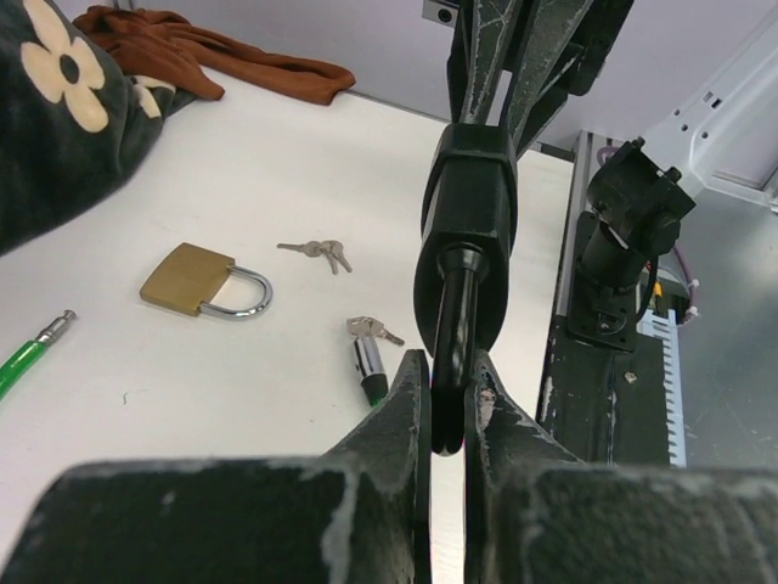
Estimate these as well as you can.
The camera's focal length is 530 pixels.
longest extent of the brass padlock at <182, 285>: 0.101 metres
